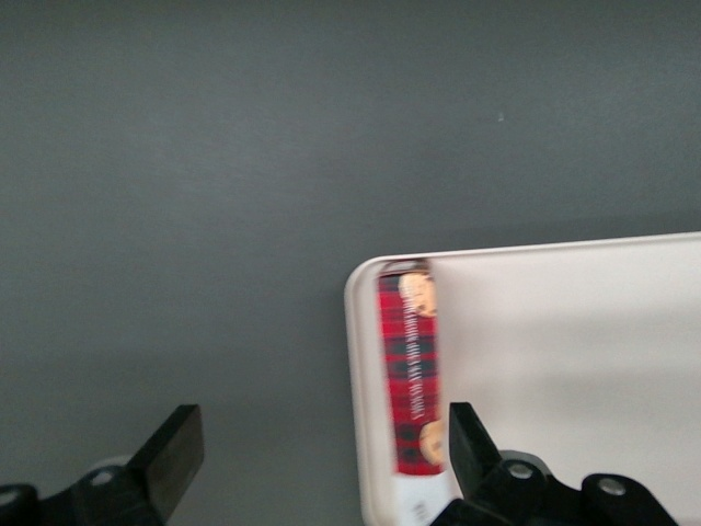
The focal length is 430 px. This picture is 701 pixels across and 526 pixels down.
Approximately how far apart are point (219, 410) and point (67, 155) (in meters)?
0.272

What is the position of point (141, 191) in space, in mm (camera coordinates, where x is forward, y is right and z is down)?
(381, -191, -70)

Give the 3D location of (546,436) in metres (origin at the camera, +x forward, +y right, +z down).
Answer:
(0.360, 0.164, 0.143)

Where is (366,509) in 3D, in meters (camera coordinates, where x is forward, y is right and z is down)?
(0.382, 0.011, 0.217)

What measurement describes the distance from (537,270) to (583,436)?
147 millimetres

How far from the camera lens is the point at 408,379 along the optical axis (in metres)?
0.298

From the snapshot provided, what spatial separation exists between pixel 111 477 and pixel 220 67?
13.80 inches

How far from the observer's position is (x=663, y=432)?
0.348m

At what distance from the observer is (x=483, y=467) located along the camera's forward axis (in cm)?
11.1

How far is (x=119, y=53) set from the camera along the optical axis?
14.72 inches

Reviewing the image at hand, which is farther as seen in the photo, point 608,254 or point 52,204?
point 52,204

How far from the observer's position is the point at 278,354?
1.250 feet

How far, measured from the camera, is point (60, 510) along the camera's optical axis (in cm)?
10.0

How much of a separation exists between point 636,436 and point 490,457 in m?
0.324

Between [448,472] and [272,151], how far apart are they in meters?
0.297

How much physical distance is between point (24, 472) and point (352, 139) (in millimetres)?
448

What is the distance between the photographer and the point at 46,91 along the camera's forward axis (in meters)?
0.383

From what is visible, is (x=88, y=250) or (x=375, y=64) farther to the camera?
(x=88, y=250)

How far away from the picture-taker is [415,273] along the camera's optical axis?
0.293 m

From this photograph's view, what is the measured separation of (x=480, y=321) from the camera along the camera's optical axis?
35.9cm

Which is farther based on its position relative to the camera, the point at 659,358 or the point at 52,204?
the point at 52,204
